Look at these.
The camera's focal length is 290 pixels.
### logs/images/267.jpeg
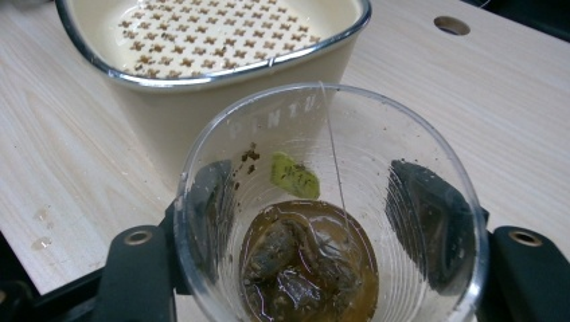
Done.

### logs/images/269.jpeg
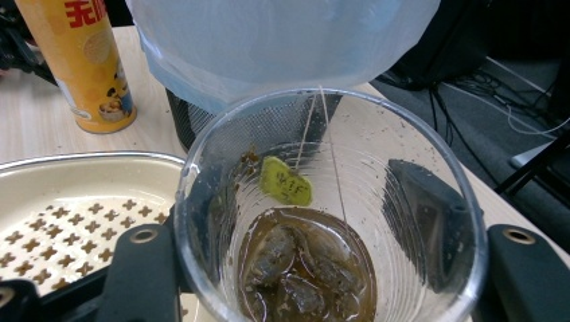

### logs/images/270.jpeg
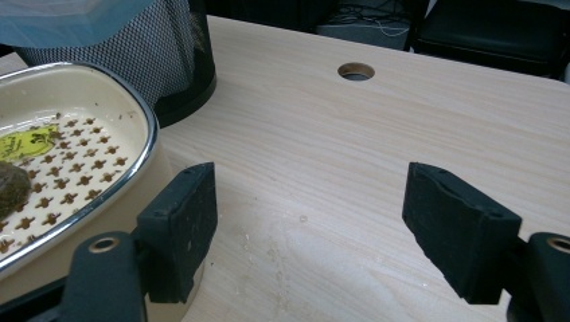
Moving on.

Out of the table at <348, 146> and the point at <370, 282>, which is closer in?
the point at <370, 282>
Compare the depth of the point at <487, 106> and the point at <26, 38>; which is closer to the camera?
the point at <26, 38>
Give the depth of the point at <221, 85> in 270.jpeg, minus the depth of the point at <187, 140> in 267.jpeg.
25.2 cm
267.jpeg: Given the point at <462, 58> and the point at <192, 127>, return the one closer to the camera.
the point at <192, 127>
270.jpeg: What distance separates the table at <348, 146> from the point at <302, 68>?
roughly 16.4 cm
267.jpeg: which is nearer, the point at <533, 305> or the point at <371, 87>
the point at <533, 305>
